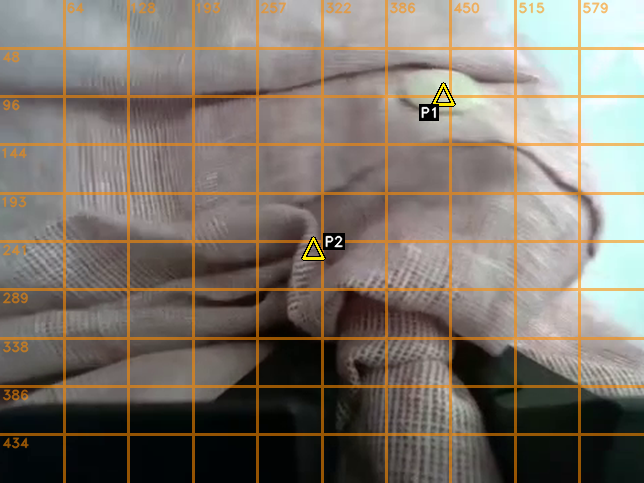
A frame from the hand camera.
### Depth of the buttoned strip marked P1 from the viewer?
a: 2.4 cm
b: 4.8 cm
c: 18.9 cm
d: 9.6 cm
d

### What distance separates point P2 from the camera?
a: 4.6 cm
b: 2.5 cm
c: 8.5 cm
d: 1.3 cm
c

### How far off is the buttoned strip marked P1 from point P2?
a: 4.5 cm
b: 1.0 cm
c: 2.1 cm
a

